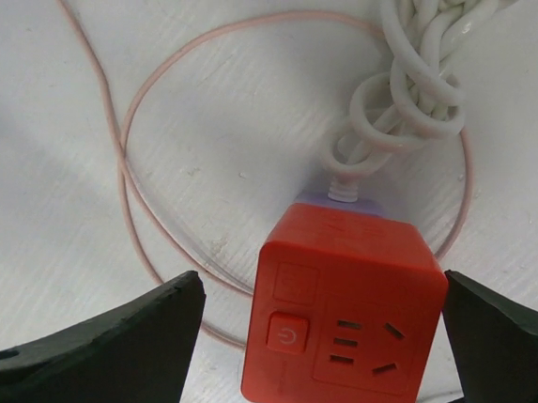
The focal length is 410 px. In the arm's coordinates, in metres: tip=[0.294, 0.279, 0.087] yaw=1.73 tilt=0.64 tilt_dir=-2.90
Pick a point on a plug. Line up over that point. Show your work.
Plug: pixel (351, 284)
Going straight down, the gripper lands at: (320, 274)
Error right in the image ≈ 0.012 m
Error up in the image ≈ 0.005 m, ignoring height (the point only appears below the landing spot because of the viewpoint)
Image right, in the arm's axes = (cos(yaw), sin(yaw)) = (cos(1.73), sin(1.73)) = (-0.159, 0.987)
Image up, in the arm's axes = (-sin(yaw), cos(yaw)) = (-0.987, -0.159)
Move = error right × image right + error up × image up = 0.012 × (-0.159, 0.987) + 0.005 × (-0.987, -0.159) = (-0.007, 0.011) m
Goal = tip + move = (0.294, 0.279) + (-0.007, 0.011) = (0.287, 0.290) m
Length of the move = √((-0.007)² + 0.011²) = 0.013 m
Lined up before the move (within 0.02 m)? 0.013 < 0.02, so yes
